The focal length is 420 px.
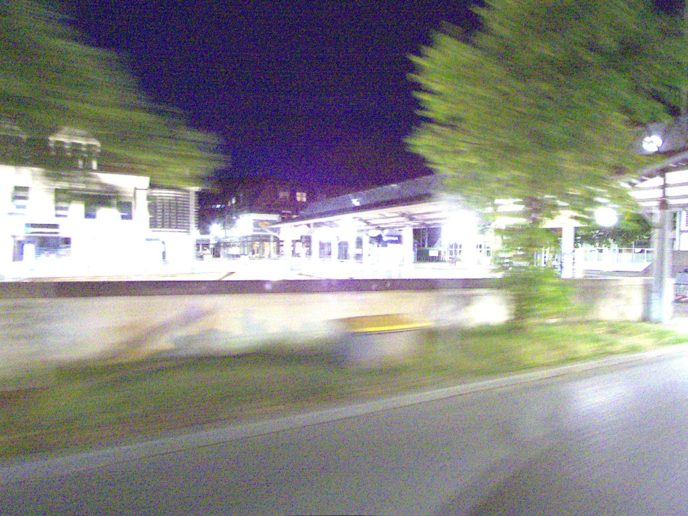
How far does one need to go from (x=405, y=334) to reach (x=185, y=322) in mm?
3003

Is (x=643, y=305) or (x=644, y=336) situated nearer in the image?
(x=644, y=336)

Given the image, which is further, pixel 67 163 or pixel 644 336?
pixel 644 336

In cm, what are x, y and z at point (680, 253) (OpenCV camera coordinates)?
(1484, -20, 1888)

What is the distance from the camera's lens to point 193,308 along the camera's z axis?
18.0ft

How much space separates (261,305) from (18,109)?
369cm

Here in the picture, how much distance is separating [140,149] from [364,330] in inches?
121

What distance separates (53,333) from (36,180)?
2.12 meters

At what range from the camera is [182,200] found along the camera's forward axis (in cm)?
3260

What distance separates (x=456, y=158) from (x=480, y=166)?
1.78 ft

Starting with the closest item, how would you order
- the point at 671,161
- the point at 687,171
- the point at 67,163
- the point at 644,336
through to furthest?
the point at 67,163 → the point at 644,336 → the point at 671,161 → the point at 687,171

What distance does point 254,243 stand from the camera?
226ft

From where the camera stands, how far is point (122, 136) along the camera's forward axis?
152 inches

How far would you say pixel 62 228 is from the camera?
2897cm

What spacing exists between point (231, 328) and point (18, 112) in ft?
11.6

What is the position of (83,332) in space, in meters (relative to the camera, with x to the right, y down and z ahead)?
(-3.25, 0.89, 5.23)

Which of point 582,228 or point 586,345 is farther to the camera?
point 582,228

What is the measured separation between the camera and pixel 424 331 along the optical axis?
7603 millimetres

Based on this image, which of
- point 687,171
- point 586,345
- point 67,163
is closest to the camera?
point 67,163

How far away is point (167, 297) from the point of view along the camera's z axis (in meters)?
5.69

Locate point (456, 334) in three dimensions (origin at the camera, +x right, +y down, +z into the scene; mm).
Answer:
(1861, 1226, 7051)

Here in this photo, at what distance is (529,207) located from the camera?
292 inches

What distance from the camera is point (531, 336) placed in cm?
715
